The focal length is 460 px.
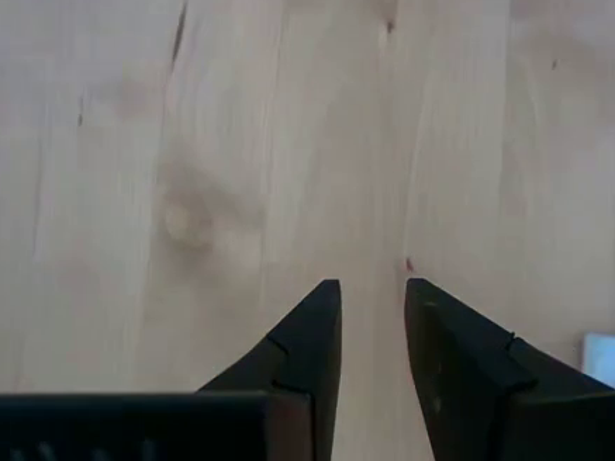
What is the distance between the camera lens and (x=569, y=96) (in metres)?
0.183

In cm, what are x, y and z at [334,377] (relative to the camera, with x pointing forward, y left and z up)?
(8.7, -0.5, -2.8)

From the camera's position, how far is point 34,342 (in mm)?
189

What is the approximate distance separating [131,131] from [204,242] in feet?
0.183

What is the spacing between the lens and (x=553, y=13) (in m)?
0.185

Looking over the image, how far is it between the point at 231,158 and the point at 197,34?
55 millimetres

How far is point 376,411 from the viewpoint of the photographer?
18.1 cm

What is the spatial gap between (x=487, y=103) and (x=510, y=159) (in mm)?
25

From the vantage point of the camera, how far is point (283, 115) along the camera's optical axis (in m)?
0.189

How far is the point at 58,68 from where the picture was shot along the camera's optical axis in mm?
195

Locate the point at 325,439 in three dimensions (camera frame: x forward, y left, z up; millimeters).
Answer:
(79, -3, -36)

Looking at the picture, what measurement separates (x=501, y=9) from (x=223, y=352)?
183 mm

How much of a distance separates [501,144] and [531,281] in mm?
58

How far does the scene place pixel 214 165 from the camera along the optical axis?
189mm

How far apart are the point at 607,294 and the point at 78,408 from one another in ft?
0.654

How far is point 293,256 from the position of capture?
186 millimetres

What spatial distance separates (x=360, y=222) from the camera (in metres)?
0.185

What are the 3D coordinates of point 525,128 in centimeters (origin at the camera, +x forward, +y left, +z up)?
(18.3, -9.0, 4.2)
